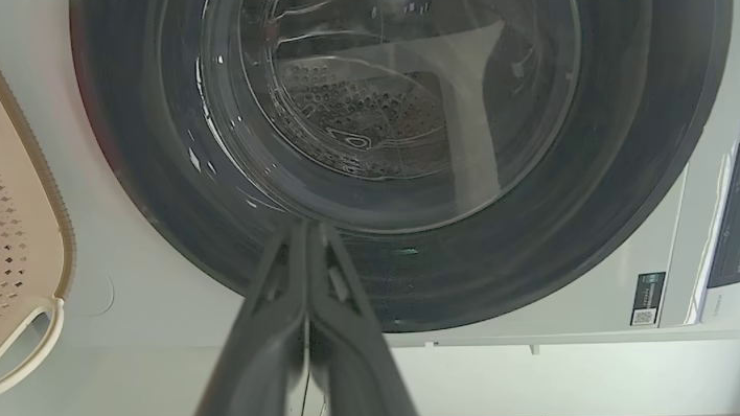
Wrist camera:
Locate the washing machine door with one point.
(399, 45)
Tell me the distance from the viewpoint to point (253, 206). Use m.
The camera is 0.440 meters from point (253, 206).
Looking at this photo, is point (359, 131) or point (571, 7) farther from where the picture was taken?
Farther: point (359, 131)
